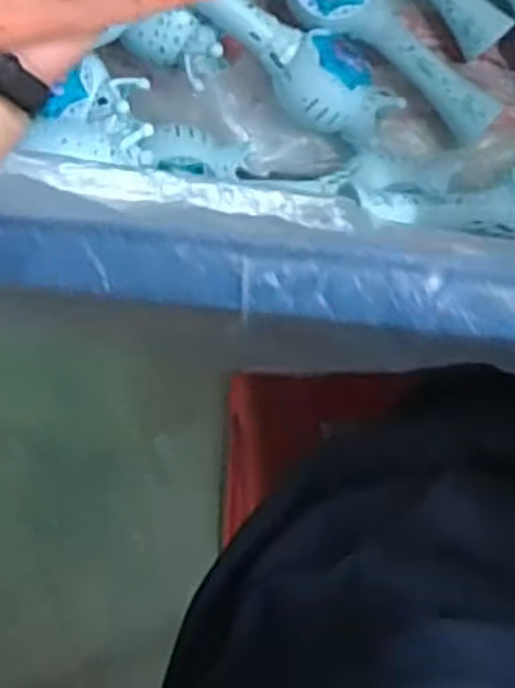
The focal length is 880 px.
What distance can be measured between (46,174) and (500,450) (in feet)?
0.913

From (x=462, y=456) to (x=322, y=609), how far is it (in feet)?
0.358

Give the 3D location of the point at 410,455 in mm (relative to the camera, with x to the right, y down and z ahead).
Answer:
(86, 61, 503)

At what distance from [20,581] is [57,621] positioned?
68 mm

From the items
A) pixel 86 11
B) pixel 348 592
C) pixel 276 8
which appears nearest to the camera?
pixel 86 11

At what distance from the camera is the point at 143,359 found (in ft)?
3.599

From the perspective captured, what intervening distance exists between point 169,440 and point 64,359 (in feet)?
0.540

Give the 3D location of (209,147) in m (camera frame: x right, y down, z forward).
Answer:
(-0.037, -0.154, 0.679)

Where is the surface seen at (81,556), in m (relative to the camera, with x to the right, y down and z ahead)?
(-0.220, 0.262, 1.158)

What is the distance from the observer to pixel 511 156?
716 mm

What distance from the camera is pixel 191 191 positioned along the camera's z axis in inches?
17.32

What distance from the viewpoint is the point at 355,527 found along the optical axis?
506mm

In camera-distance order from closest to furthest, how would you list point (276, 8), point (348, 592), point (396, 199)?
point (348, 592) < point (396, 199) < point (276, 8)

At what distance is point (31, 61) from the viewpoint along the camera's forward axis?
30.9 centimetres

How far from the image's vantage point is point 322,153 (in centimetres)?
72.4

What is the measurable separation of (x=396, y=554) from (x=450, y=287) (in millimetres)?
198

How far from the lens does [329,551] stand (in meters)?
0.505

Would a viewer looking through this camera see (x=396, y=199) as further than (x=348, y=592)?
Yes

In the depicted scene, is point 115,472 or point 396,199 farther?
point 115,472

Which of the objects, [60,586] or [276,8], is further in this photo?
[60,586]

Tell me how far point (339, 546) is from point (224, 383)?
572mm

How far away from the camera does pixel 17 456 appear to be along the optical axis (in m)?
1.133

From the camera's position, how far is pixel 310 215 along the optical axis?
0.466 m
